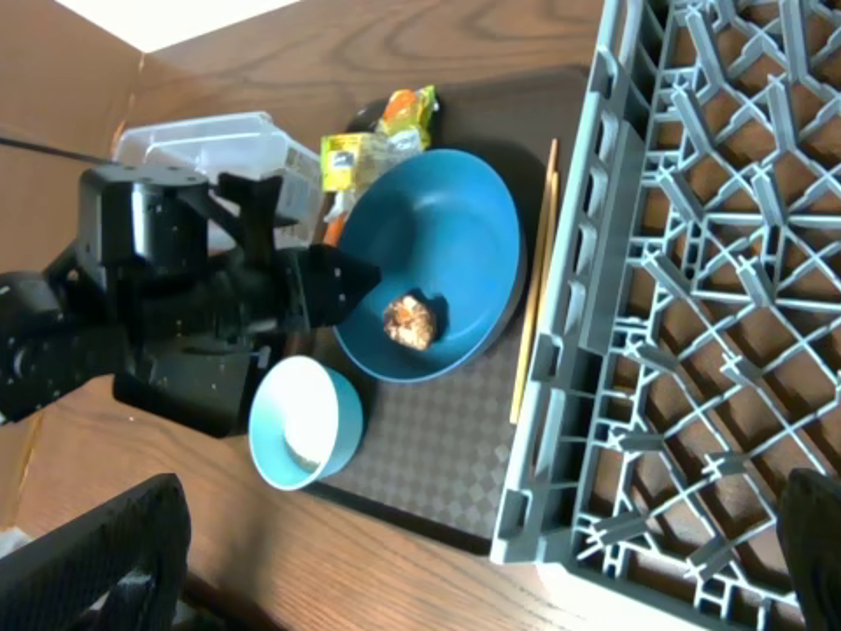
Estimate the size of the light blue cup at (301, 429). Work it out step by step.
Physical span ≈ 12.6 cm
Opposite edges: (273, 486), (331, 370)
Span in pixels = √((331 - 273)² + (486 - 370)²) = 130 px
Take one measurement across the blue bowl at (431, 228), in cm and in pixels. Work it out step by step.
Physical span ≈ 19.8 cm
Opposite edges: (427, 379), (436, 151)
Span in pixels = √((436 - 427)² + (379 - 151)²) = 228 px
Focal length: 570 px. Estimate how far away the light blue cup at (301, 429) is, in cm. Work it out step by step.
Depth = focal length × physical span / span in pixels = 570 × 12.6 / 130 = 55.2 cm
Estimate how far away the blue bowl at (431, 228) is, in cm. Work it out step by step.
Depth = focal length × physical span / span in pixels = 570 × 19.8 / 228 = 49.5 cm
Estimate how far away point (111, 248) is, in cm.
34.0
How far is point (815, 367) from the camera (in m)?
0.346
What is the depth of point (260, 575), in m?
0.569
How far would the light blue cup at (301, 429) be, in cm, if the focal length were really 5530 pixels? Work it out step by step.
Depth = focal length × physical span / span in pixels = 5530 × 12.6 / 130 = 536.0 cm
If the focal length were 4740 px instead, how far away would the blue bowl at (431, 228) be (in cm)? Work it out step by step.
Depth = focal length × physical span / span in pixels = 4740 × 19.8 / 228 = 411.6 cm
